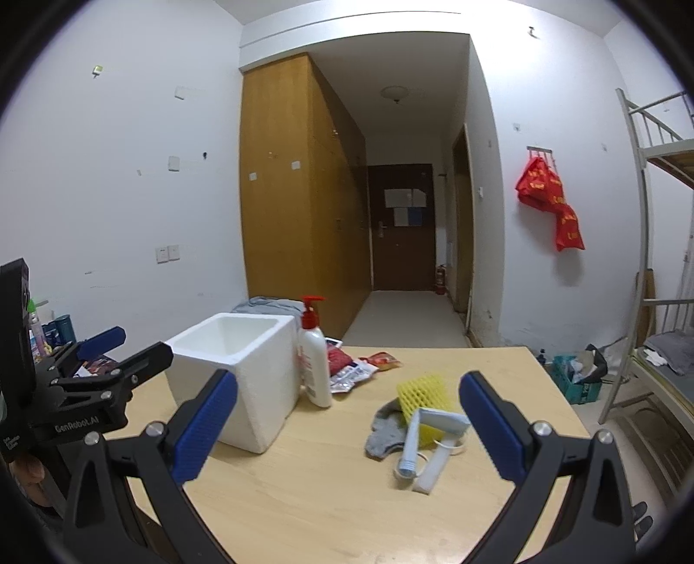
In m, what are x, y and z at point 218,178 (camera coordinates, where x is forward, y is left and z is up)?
(1.571, 0.904, 0.816)

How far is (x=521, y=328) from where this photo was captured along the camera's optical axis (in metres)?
1.500

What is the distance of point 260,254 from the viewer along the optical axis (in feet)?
6.317

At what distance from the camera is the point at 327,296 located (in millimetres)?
2129

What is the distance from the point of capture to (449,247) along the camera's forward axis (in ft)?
11.801

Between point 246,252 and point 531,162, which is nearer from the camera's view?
point 531,162

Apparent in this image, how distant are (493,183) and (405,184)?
2586 mm

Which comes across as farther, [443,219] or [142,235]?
[443,219]

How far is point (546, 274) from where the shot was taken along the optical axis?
137.3cm

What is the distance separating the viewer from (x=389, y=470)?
296mm

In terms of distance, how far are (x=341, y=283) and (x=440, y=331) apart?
3.684ft

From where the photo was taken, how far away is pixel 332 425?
39.9 centimetres

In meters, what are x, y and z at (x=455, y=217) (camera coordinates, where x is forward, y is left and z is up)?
(2.866, -1.271, 0.918)

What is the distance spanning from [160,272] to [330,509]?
141.0cm

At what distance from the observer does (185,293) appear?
4.499 ft

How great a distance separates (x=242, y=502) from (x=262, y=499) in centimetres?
2.7

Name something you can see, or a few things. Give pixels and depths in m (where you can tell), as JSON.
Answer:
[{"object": "yellow foam net", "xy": [421, 397]}, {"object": "grey sock", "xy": [384, 427], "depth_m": 0.366}, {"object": "lotion pump bottle", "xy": [315, 365], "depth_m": 0.424}]

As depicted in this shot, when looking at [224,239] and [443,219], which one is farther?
[443,219]
